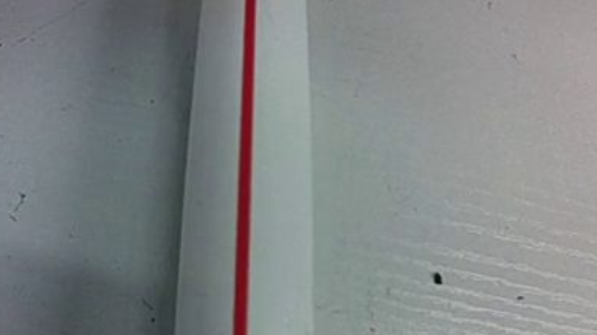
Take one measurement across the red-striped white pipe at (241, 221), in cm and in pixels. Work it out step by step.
Real span ~ 2.6 cm
Edges: (184, 220), (311, 223)
Span in pixels = sqrt((311 - 184)**2 + (223 - 220)**2) = 127 px
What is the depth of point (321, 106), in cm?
12.6
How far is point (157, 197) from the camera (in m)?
0.12
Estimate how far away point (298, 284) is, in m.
0.10
